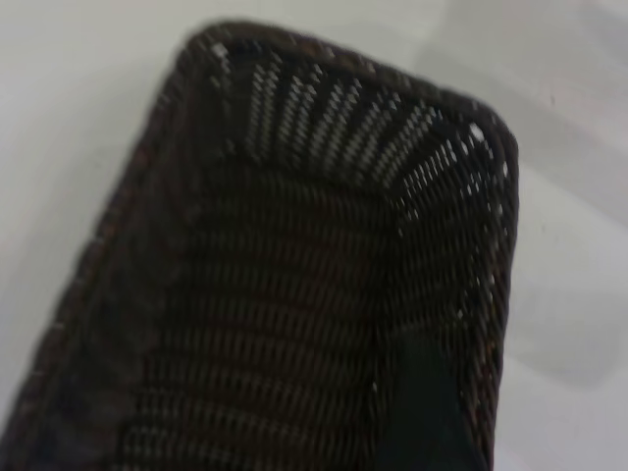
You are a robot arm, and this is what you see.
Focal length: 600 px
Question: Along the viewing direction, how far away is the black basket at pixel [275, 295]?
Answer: Looks like 38.7 cm.

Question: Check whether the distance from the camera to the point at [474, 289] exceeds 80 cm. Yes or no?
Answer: No

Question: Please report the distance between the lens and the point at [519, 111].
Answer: Maybe 51.0 cm.

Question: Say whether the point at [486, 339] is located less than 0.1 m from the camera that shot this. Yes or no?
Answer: No

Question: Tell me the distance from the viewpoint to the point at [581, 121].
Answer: About 51.7 cm.

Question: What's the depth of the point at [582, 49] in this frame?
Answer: Looks like 55.6 cm.

